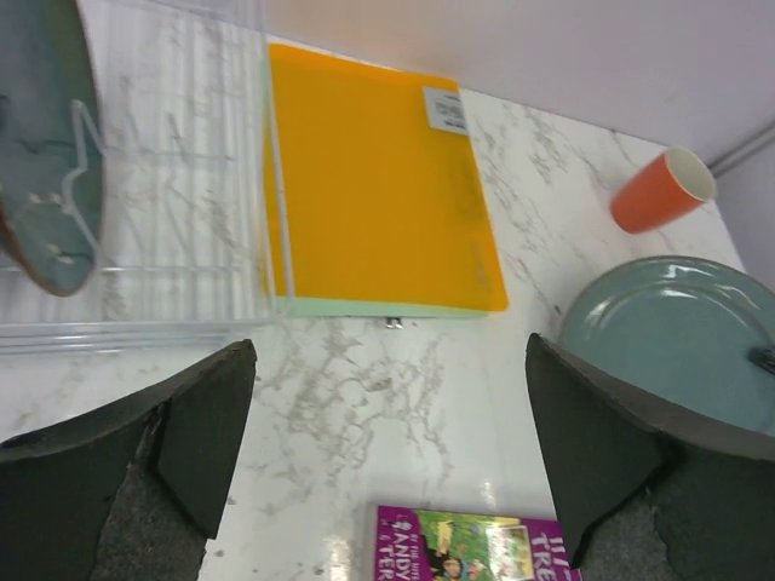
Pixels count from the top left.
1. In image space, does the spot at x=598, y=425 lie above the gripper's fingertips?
No.
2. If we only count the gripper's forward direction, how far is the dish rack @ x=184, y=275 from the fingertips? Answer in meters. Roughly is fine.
0.18 meters.
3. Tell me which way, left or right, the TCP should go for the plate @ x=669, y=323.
Right.
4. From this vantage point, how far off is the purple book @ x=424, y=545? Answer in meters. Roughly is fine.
0.35 meters.
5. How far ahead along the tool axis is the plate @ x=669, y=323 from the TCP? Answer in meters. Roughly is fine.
0.20 meters.
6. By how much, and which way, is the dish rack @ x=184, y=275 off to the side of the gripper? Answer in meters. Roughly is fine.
Left by 0.17 meters.
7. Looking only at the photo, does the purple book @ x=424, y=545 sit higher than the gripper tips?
No.
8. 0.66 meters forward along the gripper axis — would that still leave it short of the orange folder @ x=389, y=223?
No.
